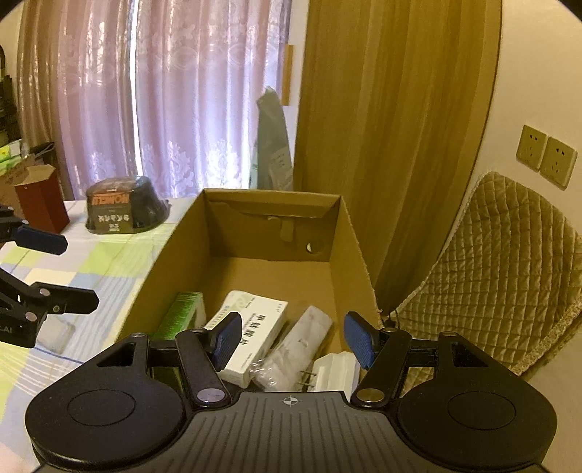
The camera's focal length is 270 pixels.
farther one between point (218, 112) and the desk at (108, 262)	point (218, 112)
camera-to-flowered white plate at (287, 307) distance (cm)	Not found
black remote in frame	0
